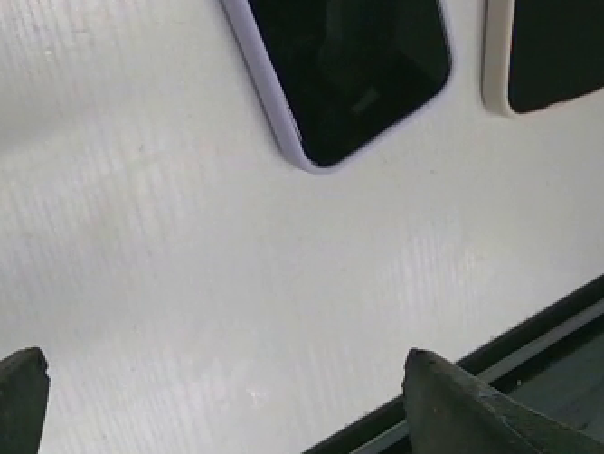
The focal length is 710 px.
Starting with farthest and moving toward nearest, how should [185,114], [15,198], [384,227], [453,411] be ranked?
1. [384,227]
2. [185,114]
3. [15,198]
4. [453,411]

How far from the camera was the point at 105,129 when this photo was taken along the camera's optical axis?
0.690ft

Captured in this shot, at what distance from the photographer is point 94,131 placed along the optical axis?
0.209 metres

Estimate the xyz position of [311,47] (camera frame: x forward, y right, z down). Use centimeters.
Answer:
(23.2, 0.3, -5.7)

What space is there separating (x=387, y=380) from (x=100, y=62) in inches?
7.64

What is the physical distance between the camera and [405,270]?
0.307 m

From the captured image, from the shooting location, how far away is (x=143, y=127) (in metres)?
0.217

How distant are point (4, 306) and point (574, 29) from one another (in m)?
0.245

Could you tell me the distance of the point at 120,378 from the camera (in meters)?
0.239

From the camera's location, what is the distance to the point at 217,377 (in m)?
0.264

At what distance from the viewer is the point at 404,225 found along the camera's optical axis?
0.297m

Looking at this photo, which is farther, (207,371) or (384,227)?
(384,227)

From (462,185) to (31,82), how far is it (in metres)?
0.185

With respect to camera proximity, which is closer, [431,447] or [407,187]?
[431,447]

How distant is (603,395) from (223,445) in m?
0.268

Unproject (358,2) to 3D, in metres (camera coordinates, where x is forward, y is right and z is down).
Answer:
(0.237, 0.018, -0.072)

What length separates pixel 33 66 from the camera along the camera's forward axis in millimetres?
193

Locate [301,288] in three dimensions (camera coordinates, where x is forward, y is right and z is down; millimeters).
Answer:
(275, -1, 24)

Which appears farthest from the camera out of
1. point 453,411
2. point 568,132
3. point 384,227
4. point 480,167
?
point 568,132

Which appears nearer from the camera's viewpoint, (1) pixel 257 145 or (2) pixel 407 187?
(1) pixel 257 145

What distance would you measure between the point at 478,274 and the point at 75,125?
0.205 meters

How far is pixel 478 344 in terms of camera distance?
356 mm

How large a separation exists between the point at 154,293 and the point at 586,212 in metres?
0.236
